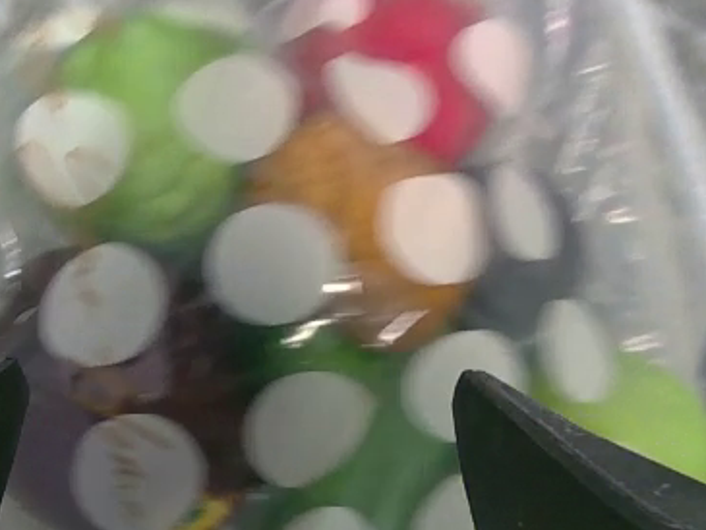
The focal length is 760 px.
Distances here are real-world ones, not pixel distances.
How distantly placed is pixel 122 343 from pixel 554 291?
0.389 feet

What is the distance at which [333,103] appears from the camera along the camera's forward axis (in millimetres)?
195

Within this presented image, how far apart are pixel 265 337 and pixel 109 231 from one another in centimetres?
4.8

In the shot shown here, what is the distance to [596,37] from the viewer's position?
13.76 inches

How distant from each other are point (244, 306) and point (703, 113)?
279 mm

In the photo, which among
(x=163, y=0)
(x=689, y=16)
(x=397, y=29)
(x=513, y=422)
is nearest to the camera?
(x=513, y=422)

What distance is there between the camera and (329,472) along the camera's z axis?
18.6 centimetres

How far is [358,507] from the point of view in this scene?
0.193 m

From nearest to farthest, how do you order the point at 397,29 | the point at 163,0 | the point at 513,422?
the point at 513,422 < the point at 397,29 < the point at 163,0

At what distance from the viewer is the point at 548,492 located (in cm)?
10.4

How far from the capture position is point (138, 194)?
0.609 feet

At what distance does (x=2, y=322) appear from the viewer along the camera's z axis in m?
0.176

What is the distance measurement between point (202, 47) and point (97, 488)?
11.3cm

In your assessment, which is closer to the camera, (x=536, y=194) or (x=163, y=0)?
(x=536, y=194)

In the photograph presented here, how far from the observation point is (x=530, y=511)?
0.361ft

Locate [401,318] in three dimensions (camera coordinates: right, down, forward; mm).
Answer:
(11, 13, 185)

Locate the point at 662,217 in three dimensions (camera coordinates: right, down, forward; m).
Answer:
(0.136, -0.021, 0.354)

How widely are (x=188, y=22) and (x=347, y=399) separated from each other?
10.7cm

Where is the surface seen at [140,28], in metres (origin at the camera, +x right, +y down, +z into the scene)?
(-0.055, -0.061, 0.193)

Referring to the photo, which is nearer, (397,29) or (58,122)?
(58,122)

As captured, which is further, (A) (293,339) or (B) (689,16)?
(B) (689,16)

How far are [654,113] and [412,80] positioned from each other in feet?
0.628

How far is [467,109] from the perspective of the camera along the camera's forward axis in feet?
0.694
